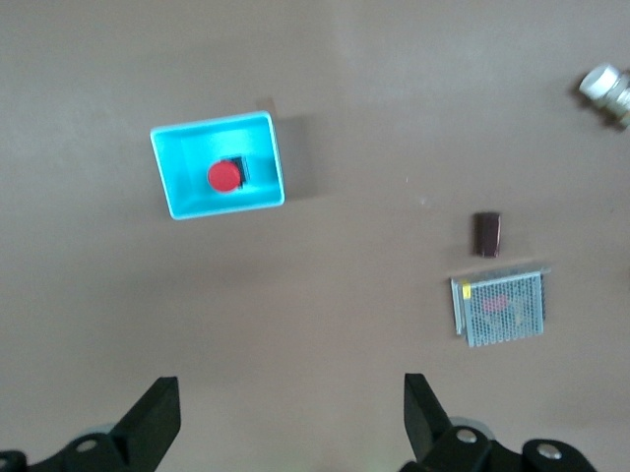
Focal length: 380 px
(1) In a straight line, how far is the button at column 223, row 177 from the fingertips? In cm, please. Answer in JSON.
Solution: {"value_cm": 33.2}
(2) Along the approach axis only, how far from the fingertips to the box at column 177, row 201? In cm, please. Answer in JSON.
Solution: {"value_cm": 33.1}
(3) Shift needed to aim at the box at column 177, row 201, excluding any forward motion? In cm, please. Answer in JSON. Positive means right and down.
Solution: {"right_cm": -17.0, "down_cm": -8.4}
